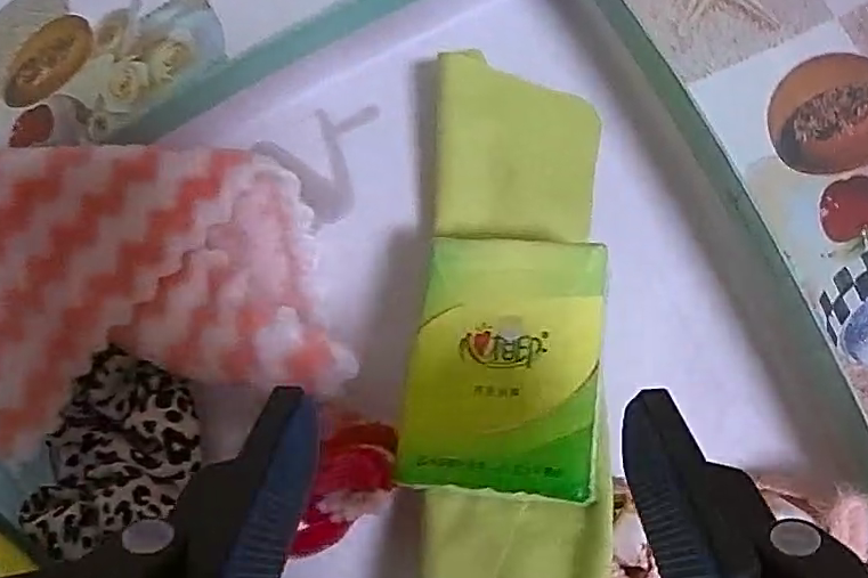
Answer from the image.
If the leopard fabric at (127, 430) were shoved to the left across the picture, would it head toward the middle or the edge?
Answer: the edge
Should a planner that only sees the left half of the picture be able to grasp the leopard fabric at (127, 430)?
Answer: yes
